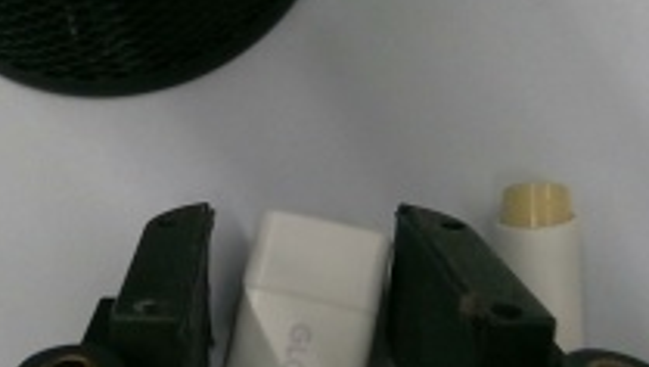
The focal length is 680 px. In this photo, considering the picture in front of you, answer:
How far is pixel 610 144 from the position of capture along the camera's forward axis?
0.404ft

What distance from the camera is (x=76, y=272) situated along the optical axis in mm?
110

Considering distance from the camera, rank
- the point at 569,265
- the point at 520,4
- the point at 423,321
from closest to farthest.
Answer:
the point at 423,321
the point at 569,265
the point at 520,4

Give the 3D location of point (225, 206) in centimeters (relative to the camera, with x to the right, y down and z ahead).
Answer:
(-1.7, 0.4, 11.5)

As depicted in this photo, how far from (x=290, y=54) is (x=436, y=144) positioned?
31 mm

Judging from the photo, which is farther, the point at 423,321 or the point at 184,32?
the point at 184,32

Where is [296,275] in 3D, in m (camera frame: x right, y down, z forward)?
(-0.004, 0.012, 0.086)

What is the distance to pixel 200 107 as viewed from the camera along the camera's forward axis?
0.393 ft

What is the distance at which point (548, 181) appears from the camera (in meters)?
0.12

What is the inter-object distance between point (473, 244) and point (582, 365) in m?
0.02

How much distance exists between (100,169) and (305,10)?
0.05 metres

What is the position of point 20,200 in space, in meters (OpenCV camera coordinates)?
(-0.053, 0.003, 0.112)

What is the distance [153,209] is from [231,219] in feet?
0.04

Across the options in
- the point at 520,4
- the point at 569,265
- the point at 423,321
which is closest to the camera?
the point at 423,321

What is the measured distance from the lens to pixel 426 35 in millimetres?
127

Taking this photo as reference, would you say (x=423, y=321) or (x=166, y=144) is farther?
(x=166, y=144)

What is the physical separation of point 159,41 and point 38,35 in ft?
0.06

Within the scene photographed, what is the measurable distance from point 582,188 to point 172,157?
0.230 ft

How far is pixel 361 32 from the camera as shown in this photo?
0.414 feet

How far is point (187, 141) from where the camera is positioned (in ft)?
0.39

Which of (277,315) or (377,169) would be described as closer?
(277,315)

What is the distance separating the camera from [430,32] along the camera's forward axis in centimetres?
12.7

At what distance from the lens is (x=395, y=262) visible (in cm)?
9.4
